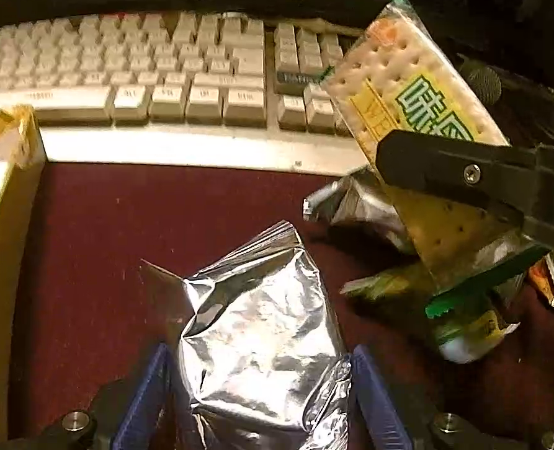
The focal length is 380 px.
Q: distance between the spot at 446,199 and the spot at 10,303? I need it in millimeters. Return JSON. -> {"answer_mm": 165}
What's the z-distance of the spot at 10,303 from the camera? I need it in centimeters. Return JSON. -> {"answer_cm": 12.7}
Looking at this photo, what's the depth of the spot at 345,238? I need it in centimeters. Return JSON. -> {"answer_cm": 19.1}
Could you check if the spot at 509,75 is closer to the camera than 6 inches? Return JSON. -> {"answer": false}
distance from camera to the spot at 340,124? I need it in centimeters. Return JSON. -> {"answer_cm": 23.9}
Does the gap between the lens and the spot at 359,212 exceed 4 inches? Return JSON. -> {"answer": true}
